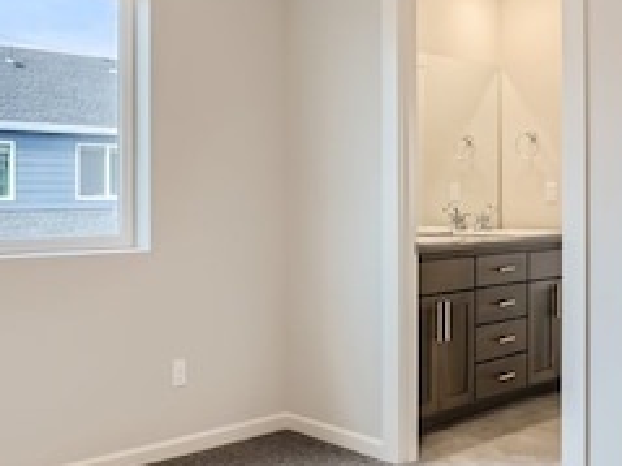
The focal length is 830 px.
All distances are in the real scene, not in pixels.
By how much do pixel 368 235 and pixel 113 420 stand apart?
4.53 feet

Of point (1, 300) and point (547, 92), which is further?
point (547, 92)

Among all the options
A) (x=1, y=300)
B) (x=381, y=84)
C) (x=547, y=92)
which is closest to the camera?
(x=1, y=300)

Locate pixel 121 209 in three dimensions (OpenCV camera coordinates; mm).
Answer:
(-849, -104, 3615)

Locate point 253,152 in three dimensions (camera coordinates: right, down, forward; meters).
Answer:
(-0.29, -0.39, 4.01)

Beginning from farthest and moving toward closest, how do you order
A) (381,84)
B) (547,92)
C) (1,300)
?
(547,92) → (381,84) → (1,300)

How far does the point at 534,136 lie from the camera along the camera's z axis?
18.2 ft

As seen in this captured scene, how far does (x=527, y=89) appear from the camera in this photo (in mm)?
5601

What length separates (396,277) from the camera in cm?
369

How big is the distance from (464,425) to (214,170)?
184 centimetres

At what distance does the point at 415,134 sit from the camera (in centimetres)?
372

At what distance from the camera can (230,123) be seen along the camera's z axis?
3890mm

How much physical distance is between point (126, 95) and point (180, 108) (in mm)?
252

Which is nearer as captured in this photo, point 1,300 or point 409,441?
point 1,300

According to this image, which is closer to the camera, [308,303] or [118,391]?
[118,391]

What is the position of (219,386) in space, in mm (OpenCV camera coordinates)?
(-440, 720, 3907)

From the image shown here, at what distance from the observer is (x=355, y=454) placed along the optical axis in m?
3.85

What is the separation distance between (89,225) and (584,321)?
6.50 ft

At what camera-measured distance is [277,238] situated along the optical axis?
416cm

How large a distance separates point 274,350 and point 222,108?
1.23m

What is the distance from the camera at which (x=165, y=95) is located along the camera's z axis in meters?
3.61

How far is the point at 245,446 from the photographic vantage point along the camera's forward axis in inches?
153

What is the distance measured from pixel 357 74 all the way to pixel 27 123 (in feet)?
4.88
